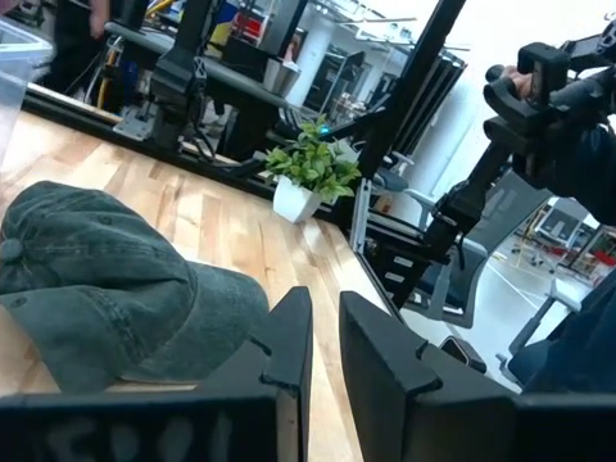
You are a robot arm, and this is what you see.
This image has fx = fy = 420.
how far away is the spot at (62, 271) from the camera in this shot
The photo places the spot at (62, 271) at a depth of 30 centimeters.

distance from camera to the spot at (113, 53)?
The distance from the camera to the spot at (113, 53) is 99 centimeters.

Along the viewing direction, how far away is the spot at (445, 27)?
In this image, the depth of the spot at (445, 27) is roughly 73 centimeters.

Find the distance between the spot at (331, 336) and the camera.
By my estimate, the spot at (331, 336) is 49 centimeters from the camera.

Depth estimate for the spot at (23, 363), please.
The spot at (23, 363) lies at roughly 28 centimeters from the camera.

